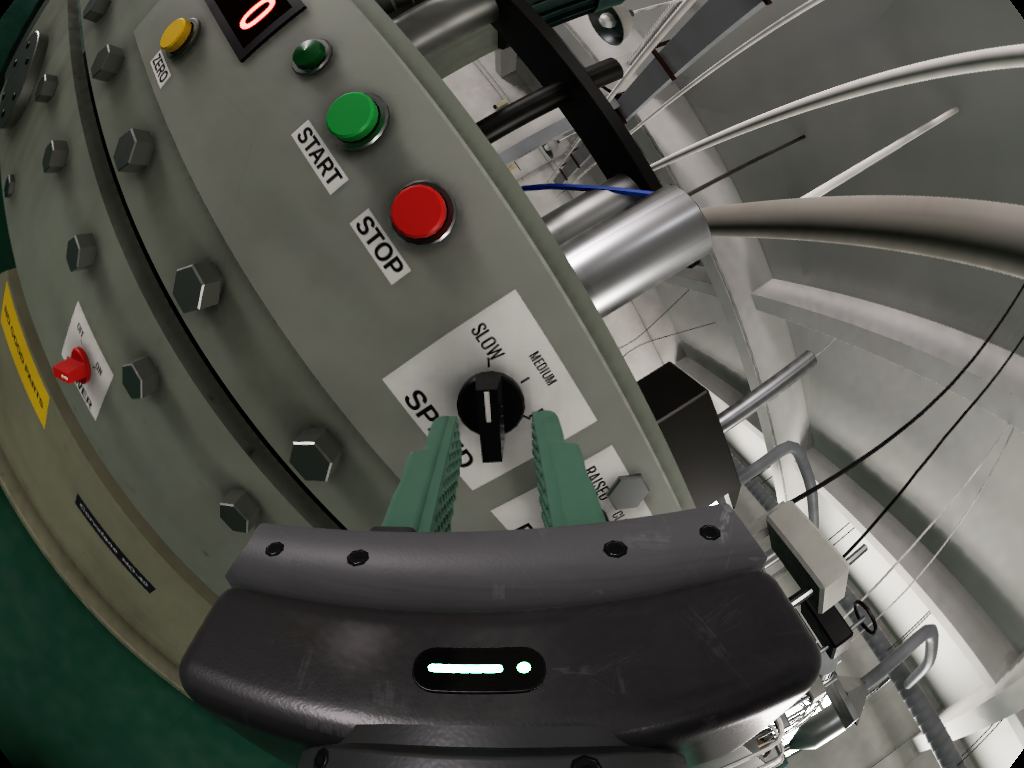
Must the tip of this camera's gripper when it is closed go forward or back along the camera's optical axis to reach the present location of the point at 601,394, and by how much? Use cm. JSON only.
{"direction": "forward", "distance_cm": 3.2}

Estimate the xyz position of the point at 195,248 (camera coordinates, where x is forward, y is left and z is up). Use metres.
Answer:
(0.162, 0.191, 0.082)

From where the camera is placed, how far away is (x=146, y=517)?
0.780ft

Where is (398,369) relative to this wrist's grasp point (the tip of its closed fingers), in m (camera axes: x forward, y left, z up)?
(0.024, 0.051, 0.029)

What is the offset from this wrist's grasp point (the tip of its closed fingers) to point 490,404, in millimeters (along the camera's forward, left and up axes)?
(-1, 2, 13)

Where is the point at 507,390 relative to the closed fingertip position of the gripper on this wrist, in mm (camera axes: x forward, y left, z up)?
(20, -5, 18)

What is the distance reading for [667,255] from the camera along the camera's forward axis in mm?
300

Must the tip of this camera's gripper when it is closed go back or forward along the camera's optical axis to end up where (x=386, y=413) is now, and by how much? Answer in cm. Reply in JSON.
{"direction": "forward", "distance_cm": 3.3}

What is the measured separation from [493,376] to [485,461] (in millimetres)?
39

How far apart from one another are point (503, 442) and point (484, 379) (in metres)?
0.033

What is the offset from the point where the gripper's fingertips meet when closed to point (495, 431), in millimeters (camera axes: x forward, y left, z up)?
(3, 0, 1)

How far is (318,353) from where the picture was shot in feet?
0.598

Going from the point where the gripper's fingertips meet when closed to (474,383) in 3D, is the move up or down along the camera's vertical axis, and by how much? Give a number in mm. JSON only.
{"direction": "up", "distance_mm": 22}

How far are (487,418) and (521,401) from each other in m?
0.027

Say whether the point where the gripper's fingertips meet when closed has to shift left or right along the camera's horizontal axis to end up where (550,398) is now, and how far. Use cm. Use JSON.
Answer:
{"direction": "right", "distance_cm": 2.7}

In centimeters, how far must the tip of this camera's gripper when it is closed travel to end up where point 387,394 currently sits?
6.7

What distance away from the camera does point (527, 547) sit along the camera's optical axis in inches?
2.70

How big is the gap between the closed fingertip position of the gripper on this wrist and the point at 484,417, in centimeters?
0.9

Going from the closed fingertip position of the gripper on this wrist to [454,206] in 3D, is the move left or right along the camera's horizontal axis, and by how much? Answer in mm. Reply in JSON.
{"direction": "left", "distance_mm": 19}

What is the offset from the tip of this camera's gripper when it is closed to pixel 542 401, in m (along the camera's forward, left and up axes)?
(0.032, -0.023, 0.012)
